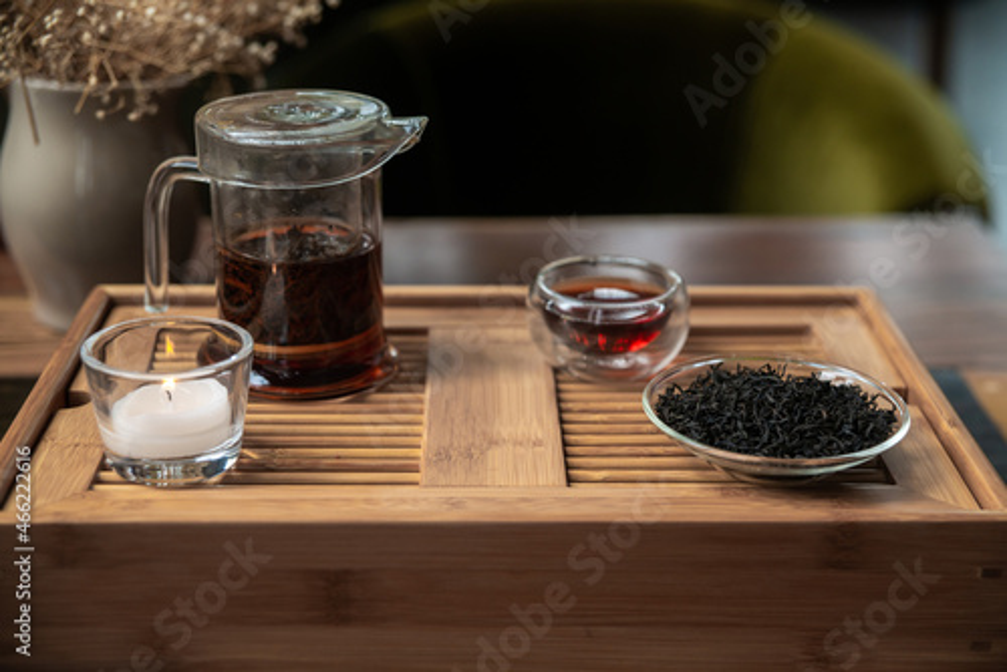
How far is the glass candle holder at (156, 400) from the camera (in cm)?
79.9
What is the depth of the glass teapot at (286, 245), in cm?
86.5
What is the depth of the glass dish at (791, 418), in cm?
80.2
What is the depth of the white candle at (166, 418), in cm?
79.7
